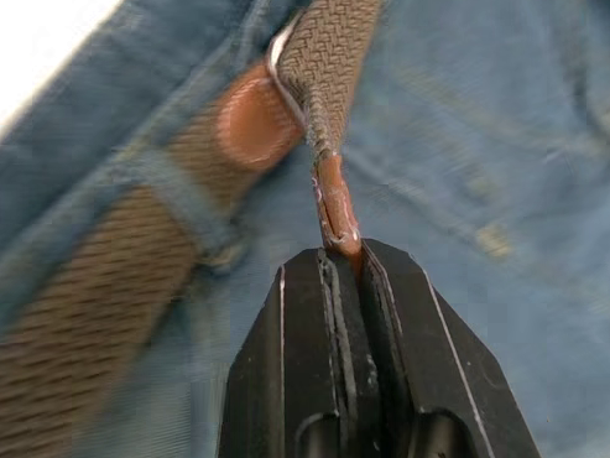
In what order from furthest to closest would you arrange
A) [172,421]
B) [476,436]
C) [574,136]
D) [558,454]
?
1. [574,136]
2. [558,454]
3. [172,421]
4. [476,436]

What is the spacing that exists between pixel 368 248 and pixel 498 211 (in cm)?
19.6

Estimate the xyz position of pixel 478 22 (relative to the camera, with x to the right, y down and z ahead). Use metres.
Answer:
(0.106, -0.126, 0.298)

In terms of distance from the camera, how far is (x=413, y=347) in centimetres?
6.2

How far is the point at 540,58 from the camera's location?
1.057ft

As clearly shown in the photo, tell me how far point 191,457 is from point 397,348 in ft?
0.347

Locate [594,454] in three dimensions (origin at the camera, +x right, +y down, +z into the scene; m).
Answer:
(0.150, 0.117, 0.244)

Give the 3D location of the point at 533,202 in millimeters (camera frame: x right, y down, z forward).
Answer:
(129, -15, 273)

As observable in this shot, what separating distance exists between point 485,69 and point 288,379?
0.913 ft

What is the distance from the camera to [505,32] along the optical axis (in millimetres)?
311

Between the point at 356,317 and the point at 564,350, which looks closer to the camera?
the point at 356,317

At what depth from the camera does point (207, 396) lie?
0.145m

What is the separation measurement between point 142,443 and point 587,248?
0.264 meters

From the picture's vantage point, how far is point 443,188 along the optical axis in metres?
0.238

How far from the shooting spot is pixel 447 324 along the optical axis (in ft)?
0.218

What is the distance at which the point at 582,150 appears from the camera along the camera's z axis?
1.006 ft

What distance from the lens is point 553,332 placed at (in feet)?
0.845

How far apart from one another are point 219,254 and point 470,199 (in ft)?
0.488

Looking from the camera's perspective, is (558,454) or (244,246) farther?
(558,454)

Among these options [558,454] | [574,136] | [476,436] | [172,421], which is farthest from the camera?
[574,136]

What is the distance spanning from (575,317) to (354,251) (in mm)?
238

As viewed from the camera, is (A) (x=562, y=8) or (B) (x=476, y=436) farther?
(A) (x=562, y=8)

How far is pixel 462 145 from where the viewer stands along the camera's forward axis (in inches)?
10.01
